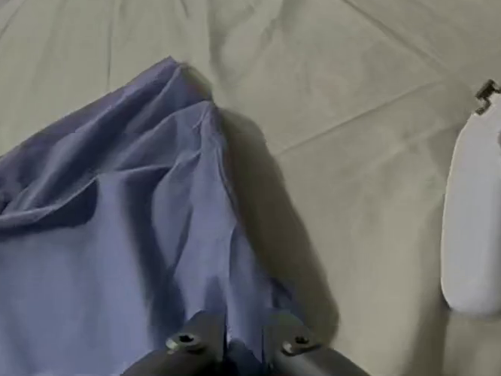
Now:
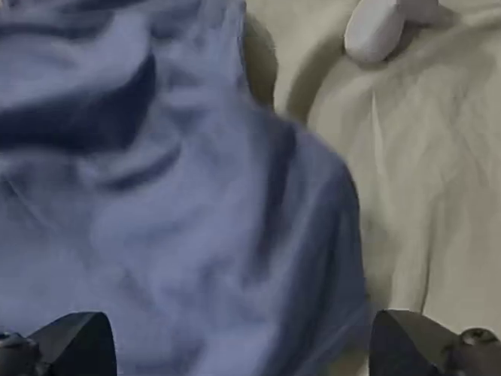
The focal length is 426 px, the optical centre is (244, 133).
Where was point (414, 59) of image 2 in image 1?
out of view
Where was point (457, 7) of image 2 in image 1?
out of view
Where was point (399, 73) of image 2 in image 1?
out of view
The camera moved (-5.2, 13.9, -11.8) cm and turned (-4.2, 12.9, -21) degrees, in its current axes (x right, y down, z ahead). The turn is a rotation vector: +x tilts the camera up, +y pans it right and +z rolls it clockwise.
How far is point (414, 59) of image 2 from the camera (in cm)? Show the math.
In image 1: out of view, so can't triangulate
Estimated depth: about 30.0 cm
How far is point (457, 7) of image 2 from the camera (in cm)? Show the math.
In image 1: out of view, so can't triangulate
Estimated depth: about 36.4 cm
